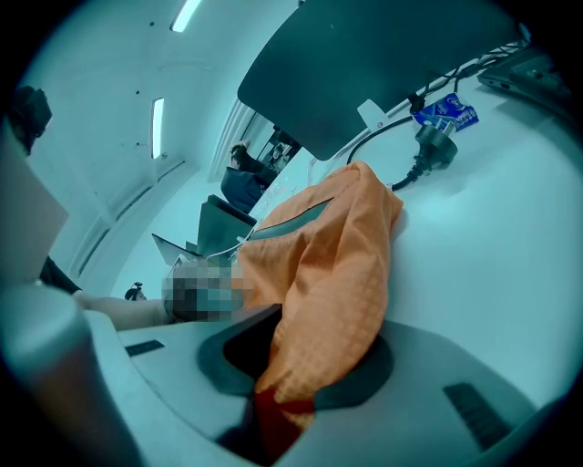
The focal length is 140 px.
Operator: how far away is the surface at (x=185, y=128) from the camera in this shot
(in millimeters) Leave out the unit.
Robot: 2177
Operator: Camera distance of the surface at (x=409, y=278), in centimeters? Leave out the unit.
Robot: 8.0
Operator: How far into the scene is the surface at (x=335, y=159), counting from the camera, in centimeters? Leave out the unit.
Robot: 28.6
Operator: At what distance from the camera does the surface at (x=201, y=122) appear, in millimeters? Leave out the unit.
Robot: 2165
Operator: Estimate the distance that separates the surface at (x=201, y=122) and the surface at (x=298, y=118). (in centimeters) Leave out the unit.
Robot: 359.4
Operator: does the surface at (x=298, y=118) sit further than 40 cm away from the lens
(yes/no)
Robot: No.
